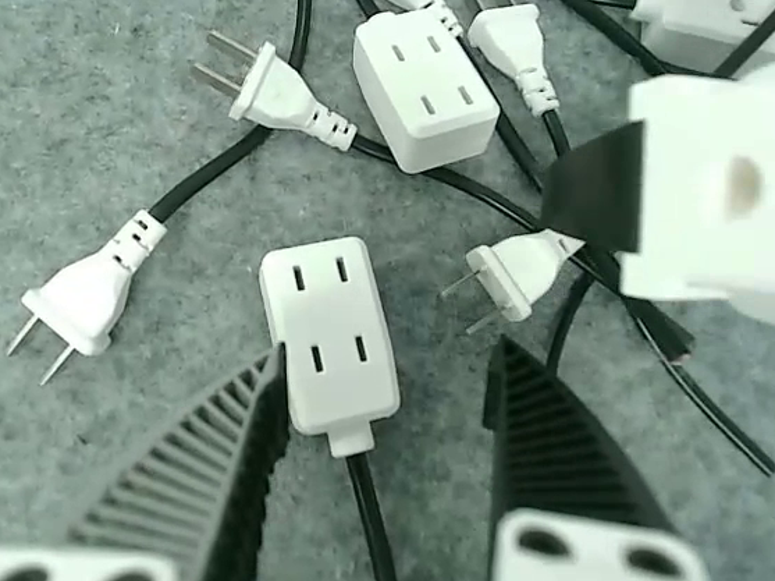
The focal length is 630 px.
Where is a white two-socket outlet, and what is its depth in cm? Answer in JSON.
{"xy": [697, 13], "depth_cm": 16.9}
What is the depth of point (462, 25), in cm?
18.1
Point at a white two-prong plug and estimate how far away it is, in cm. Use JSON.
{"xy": [515, 270], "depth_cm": 15.9}
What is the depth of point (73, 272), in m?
0.146
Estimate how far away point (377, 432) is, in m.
0.161
